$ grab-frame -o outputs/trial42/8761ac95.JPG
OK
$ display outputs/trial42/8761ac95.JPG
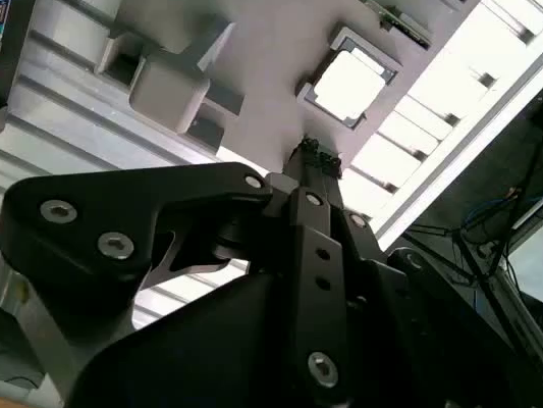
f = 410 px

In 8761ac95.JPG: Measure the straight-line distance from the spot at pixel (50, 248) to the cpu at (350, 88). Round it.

27 centimeters

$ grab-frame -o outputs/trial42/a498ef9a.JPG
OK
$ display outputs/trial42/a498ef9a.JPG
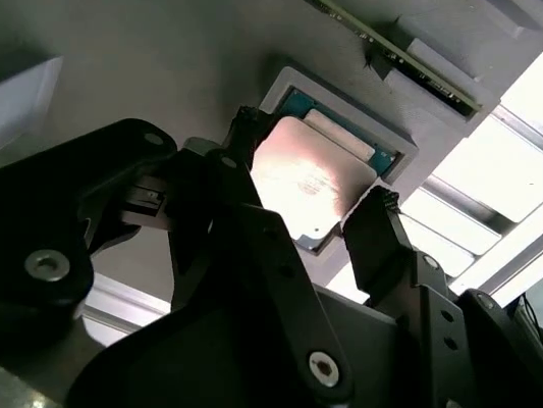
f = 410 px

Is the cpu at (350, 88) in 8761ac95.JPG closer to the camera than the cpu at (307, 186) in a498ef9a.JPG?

no

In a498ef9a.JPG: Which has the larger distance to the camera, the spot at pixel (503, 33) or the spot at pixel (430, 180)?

the spot at pixel (430, 180)

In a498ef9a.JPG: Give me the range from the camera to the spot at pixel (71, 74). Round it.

15 centimeters

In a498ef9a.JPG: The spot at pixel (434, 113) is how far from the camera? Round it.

13 centimeters

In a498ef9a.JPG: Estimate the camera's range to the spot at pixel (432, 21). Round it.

13 centimeters

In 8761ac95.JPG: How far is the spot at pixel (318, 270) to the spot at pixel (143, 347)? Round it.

4 centimeters

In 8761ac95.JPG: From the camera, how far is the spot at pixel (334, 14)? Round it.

29 centimeters

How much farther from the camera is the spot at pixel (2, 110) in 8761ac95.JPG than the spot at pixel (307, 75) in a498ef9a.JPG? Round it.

19 centimeters

